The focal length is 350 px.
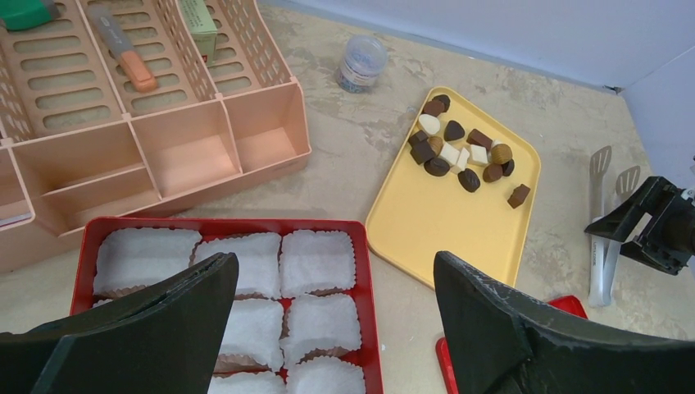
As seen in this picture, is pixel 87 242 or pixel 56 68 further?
pixel 56 68

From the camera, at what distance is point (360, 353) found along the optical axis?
35.9cm

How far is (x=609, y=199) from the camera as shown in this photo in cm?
61.8

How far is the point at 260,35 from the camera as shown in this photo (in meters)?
0.397

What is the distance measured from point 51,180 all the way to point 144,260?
0.109 metres

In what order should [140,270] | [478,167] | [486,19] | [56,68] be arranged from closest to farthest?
[140,270]
[56,68]
[478,167]
[486,19]

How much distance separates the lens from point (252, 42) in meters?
0.422

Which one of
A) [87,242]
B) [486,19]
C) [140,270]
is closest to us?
[87,242]

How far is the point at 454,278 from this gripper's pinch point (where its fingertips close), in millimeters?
51

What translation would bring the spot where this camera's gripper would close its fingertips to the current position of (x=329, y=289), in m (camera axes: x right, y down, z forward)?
(-0.017, 0.069, 0.225)

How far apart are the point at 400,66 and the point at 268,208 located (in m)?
0.320

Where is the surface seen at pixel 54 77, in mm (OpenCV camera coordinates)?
(-315, -130, 368)

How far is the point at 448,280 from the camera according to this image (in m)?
0.127

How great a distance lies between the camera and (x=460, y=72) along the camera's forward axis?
60.0 centimetres

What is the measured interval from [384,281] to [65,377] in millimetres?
375

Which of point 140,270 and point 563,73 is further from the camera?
point 563,73

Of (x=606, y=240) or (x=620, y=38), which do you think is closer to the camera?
(x=606, y=240)

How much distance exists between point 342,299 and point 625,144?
68.1 cm

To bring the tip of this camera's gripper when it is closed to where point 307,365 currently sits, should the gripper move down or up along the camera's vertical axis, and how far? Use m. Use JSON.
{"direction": "down", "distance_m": 0.133}

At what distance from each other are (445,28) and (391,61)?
0.461ft

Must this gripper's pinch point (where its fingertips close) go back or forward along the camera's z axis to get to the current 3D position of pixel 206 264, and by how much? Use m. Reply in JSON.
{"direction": "back", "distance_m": 0.026}

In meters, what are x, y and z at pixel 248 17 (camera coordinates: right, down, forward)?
(-0.120, -0.211, 0.404)

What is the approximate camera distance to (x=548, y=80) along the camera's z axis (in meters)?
0.685

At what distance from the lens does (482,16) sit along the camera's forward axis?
59.1 cm

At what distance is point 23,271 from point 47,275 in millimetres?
18

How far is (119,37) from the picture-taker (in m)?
0.389

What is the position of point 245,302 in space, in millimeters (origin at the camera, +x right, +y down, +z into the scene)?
(-105, 100, 344)
